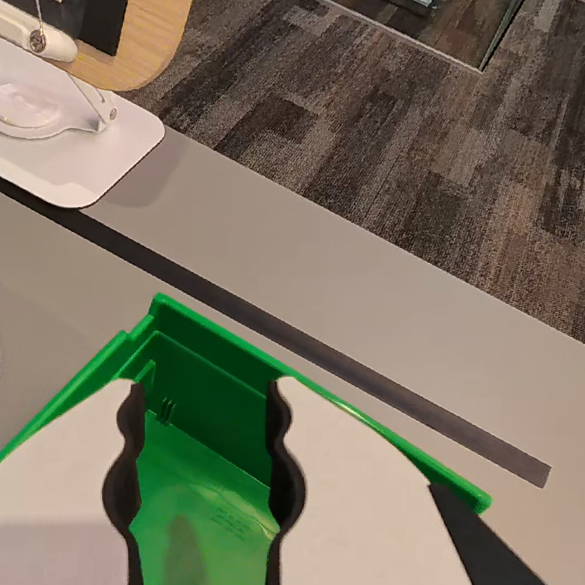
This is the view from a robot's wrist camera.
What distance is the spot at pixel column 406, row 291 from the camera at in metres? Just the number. 0.54
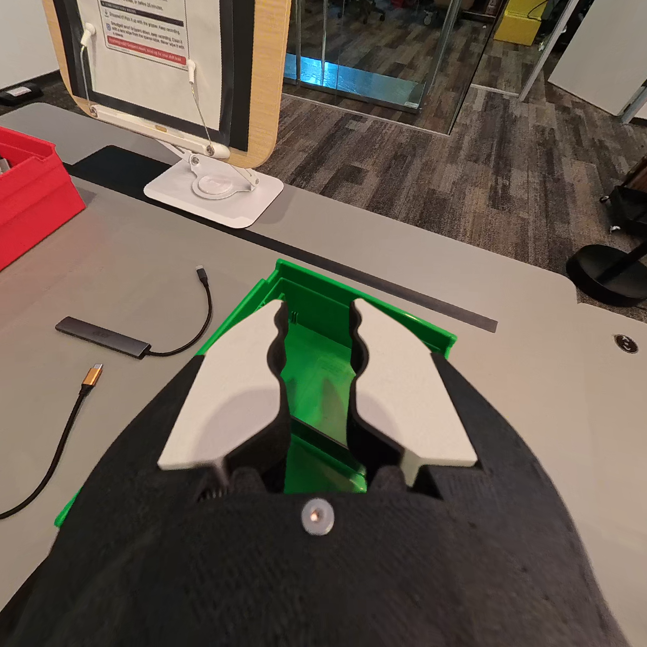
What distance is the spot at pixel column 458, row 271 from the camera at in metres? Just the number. 0.48
